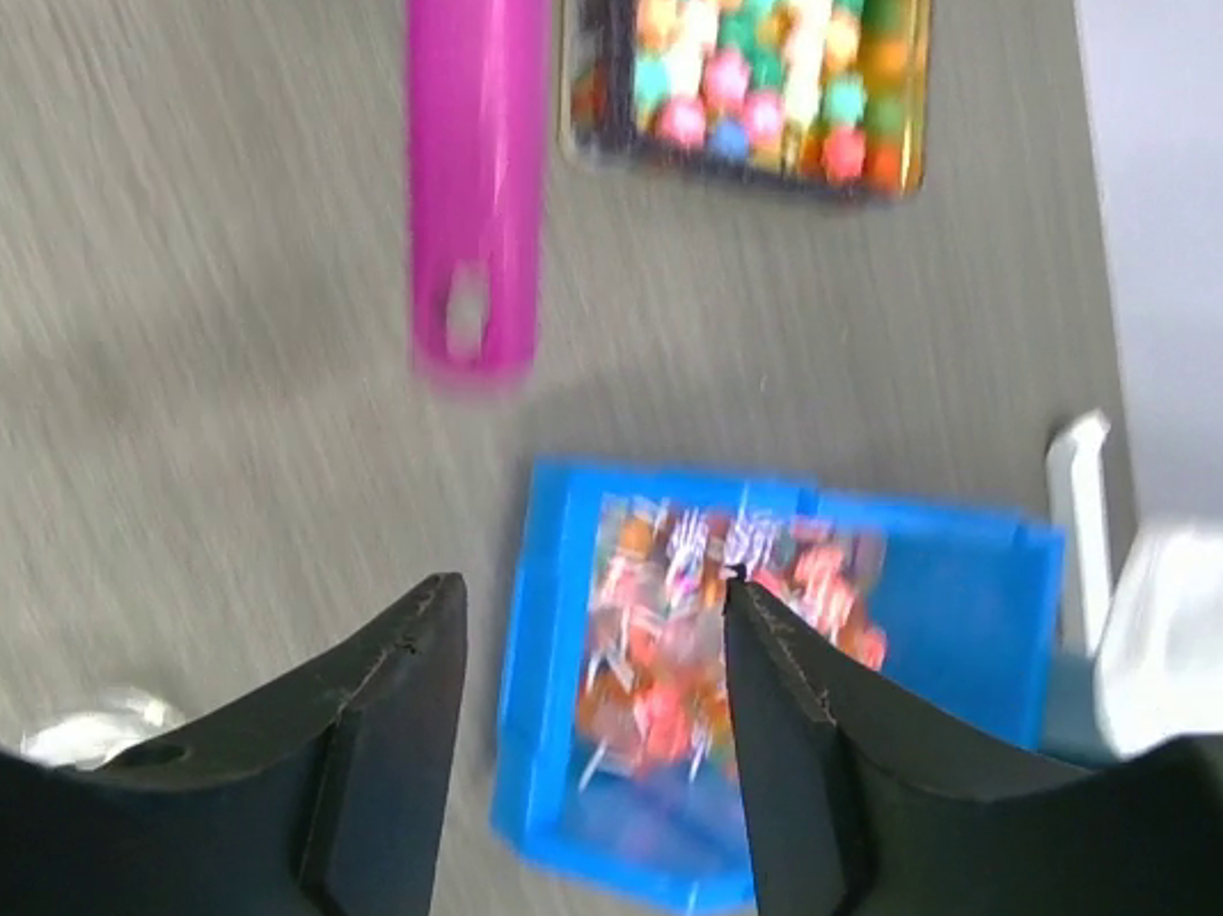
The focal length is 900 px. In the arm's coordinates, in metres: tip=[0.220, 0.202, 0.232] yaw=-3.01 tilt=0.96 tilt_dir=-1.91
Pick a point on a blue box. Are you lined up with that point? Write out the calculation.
Blue box: at (965, 596)
Where the gripper would land, going straight down: (283, 506)
Gap right in the picture ≈ 0.309 m
Gap up in the picture ≈ -0.052 m
Picture right, in the arm's axes = (cos(yaw), sin(yaw)) = (cos(-3.01), sin(-3.01)) = (-0.991, -0.131)
Picture up, in the arm's axes = (-sin(yaw), cos(yaw)) = (0.131, -0.991)
Move = gap right × picture right + gap up × picture up = 0.309 × (-0.991, -0.131) + (-0.052) × (0.131, -0.991) = (-0.313, 0.011) m
New position = tip + move = (0.220, 0.202) + (-0.313, 0.011) = (-0.093, 0.213) m
Distance to move = √((-0.313)² + 0.011²) = 0.313 m
Lined up (within 0.02 m)? 0.313 ≥ 0.02, so no
